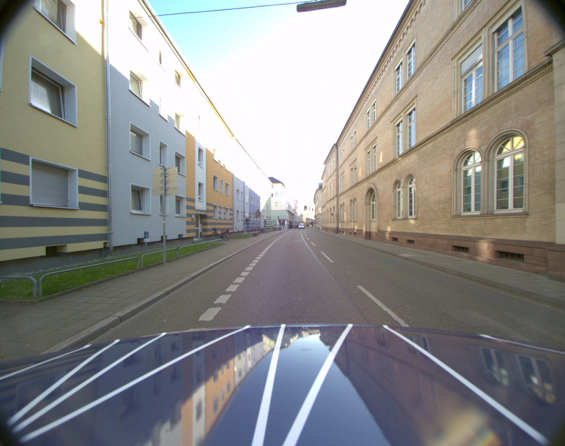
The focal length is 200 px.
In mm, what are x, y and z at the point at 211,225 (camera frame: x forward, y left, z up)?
(17606, 6441, 20)

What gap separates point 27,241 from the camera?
17.7 ft

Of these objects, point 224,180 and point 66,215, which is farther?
point 224,180

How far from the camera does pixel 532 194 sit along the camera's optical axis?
5.85 meters

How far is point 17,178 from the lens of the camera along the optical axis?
5172mm

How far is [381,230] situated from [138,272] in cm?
1582

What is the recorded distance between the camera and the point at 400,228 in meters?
13.0

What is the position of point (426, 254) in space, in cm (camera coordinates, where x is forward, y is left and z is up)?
(1021, -733, -148)

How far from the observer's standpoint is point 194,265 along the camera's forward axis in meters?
7.72

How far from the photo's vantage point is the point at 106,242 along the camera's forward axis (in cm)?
775

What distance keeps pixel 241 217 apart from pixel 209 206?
9.91 metres

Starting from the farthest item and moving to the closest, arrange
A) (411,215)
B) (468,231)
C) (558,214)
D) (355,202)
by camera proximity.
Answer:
(355,202), (411,215), (468,231), (558,214)

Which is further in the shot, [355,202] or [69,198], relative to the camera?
[355,202]

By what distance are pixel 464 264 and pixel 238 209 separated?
2261 cm

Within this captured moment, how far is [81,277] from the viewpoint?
5408 mm

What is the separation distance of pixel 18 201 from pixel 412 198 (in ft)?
54.3

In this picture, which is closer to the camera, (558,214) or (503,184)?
(558,214)

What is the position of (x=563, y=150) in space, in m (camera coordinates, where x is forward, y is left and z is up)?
(4.90, -6.90, 1.83)

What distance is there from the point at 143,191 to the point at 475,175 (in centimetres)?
1492

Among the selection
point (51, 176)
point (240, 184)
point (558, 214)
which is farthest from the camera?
point (240, 184)

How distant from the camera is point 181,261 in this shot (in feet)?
27.3

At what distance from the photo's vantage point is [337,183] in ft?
102

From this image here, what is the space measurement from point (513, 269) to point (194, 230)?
1623cm
